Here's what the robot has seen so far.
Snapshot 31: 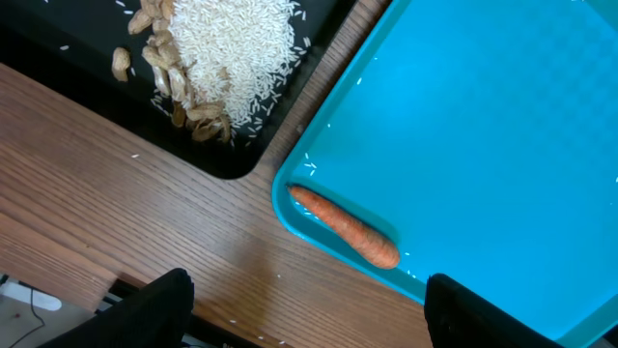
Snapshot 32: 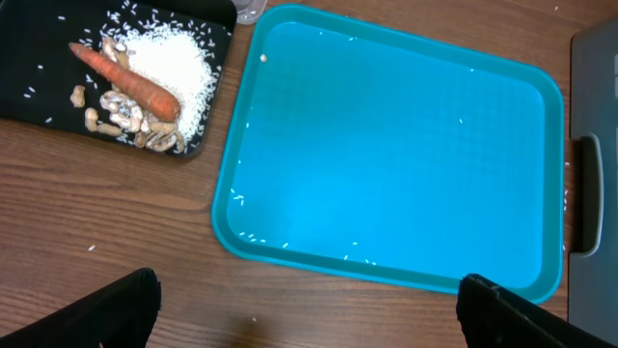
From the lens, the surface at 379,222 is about 36.3 centimeters away.
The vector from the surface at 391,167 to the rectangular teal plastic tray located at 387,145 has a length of 2.7 centimeters.
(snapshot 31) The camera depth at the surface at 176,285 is 8.5 centimeters.
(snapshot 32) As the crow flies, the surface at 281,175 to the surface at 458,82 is 26.3 centimeters.
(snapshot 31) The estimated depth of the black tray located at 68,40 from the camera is 23.7 centimeters.
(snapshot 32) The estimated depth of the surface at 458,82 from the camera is 40.9 centimeters.
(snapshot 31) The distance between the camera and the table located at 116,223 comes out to 30.1 centimeters.
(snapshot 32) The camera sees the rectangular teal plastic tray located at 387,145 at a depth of 38.0 centimeters.
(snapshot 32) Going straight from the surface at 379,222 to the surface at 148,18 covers 35.8 centimeters.
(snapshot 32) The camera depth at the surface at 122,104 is 33.5 centimeters.
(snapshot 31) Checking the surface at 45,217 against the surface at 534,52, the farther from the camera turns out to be the surface at 45,217.
